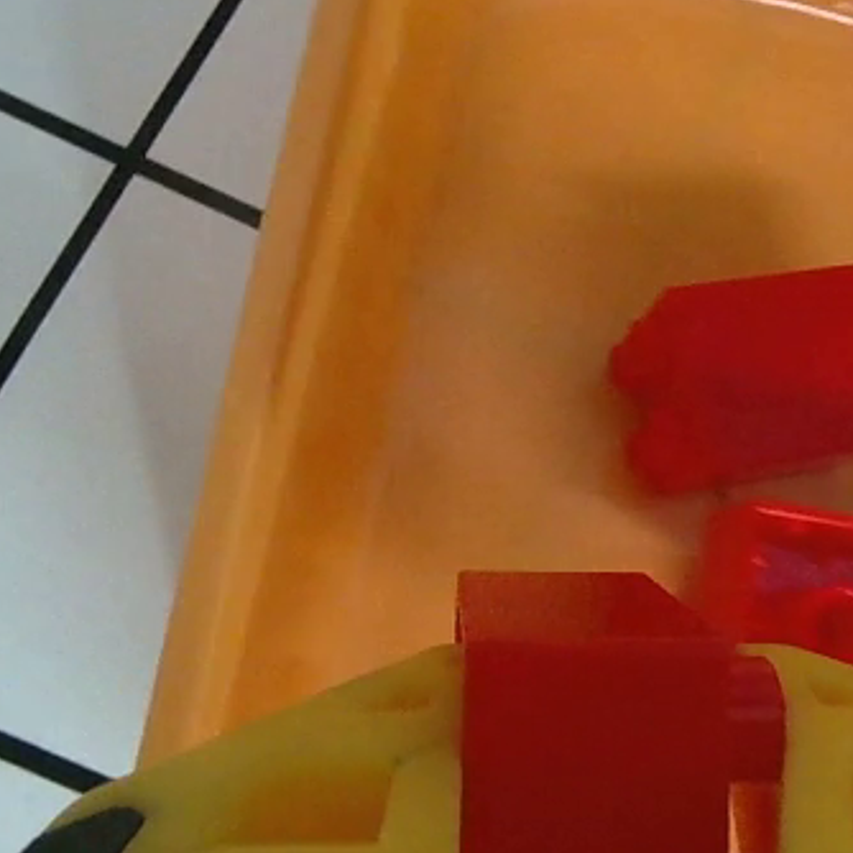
Question: The red brick seen at 601,734 is where the orange tray seen at 394,228 needs to go. Does it have to move closer to the camera or farther from the camera?
Answer: closer

Question: Which way — right or left — should the gripper move to back off from the orange tray seen at 394,228?
Answer: right

Question: In relation to the red brick seen at 601,734, is the orange tray seen at 394,228 right or left in the image?
Answer: left

Question: Picture-wise, does getting the orange tray seen at 394,228 to the red brick seen at 601,734 require moving it down or up?
Answer: down

